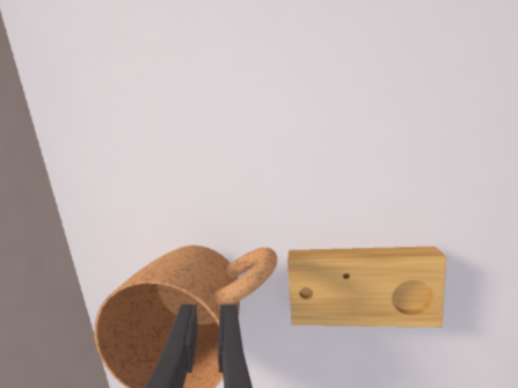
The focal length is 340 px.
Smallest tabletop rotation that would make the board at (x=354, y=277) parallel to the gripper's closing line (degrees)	5
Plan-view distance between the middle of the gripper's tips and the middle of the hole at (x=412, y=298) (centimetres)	10.3
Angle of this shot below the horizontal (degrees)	77
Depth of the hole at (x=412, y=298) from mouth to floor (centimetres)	0.6
